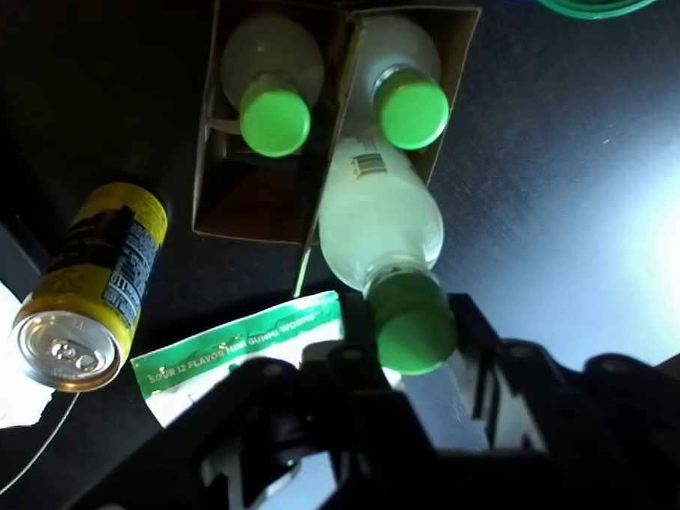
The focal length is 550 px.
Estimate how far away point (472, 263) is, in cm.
43.9
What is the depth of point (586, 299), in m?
0.465
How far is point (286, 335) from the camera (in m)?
0.450
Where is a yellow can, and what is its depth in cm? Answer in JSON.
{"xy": [78, 317], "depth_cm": 26.6}
